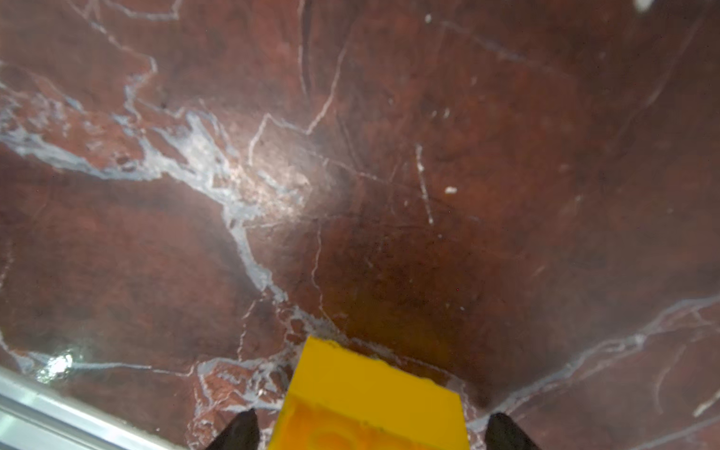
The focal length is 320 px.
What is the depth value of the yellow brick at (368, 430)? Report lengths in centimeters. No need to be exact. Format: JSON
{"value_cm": 8}

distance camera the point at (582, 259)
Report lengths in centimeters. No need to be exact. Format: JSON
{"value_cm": 8}

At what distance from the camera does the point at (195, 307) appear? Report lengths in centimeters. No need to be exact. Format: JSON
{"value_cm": 10}

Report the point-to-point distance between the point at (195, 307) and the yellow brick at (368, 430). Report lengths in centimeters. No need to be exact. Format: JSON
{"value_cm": 6}

